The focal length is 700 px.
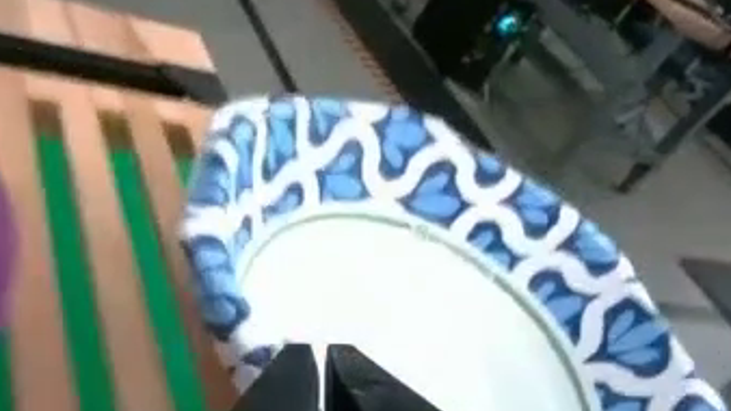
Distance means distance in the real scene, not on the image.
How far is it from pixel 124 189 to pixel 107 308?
60 mm

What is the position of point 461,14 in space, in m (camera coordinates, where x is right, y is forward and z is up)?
(0.444, 3.578, 0.913)

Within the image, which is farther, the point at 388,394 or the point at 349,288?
the point at 349,288

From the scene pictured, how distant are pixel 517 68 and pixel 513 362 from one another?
3807mm

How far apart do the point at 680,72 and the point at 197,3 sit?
2262 mm

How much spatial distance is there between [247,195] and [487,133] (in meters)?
3.213

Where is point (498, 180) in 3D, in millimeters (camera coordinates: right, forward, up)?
(49, 278, 9)

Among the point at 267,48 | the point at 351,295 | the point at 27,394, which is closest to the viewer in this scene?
the point at 27,394

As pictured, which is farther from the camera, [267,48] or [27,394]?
[267,48]

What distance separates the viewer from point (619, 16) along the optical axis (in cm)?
350.3

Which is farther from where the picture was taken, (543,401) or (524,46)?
(524,46)

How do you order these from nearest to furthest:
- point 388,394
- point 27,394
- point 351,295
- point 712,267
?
point 388,394 → point 27,394 → point 351,295 → point 712,267

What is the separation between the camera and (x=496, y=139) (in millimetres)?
3354

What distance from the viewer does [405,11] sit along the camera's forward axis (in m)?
3.815

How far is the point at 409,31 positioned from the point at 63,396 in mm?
3661

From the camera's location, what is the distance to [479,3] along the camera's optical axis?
353.0cm

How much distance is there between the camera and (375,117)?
0.259 metres

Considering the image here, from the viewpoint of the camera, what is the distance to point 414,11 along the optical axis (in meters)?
3.859

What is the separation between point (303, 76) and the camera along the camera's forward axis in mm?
2701

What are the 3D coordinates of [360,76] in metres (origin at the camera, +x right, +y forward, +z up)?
(-0.034, 2.977, 0.523)

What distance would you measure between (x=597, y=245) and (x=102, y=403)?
184mm

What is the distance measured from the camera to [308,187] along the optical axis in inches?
9.69

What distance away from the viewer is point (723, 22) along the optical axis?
3308 millimetres
